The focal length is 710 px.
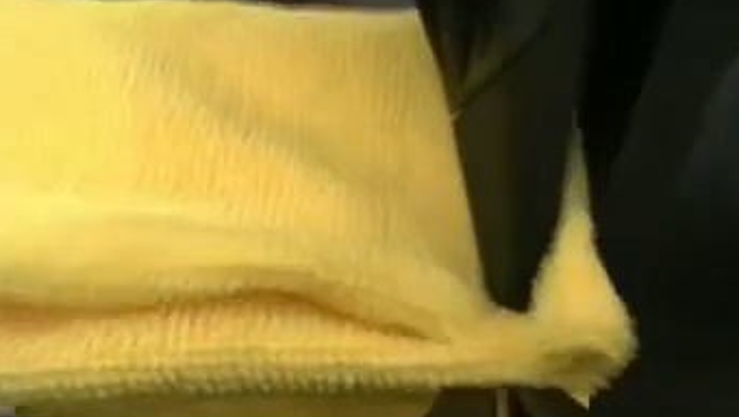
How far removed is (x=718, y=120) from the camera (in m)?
0.19

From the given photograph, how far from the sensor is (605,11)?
0.11m

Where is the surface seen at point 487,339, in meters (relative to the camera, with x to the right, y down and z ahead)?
(0.017, 0.019, 0.099)

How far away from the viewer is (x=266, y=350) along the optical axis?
0.10 metres

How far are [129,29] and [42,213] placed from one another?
40 millimetres

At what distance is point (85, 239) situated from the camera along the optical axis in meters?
0.10

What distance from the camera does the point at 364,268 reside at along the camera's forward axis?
3.94 inches

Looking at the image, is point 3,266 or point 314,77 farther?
point 314,77

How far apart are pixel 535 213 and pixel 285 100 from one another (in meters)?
0.05

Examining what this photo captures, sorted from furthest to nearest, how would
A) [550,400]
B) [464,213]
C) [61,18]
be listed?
[61,18], [464,213], [550,400]

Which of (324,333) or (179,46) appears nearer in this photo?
(324,333)

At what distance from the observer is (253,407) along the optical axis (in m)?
0.11

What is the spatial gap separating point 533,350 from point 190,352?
49 mm

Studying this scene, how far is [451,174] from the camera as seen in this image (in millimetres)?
114

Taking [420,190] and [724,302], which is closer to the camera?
[420,190]

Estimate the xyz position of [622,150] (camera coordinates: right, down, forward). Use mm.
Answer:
(40, -9, 108)

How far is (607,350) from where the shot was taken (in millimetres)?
97

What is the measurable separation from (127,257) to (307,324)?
0.03m

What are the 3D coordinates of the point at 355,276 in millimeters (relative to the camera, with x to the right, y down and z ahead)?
(-2, 10, 99)

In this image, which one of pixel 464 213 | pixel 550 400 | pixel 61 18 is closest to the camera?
pixel 550 400

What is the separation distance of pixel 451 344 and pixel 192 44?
70mm

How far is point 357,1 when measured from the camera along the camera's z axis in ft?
0.71

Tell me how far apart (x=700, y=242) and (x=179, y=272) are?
12.0 cm
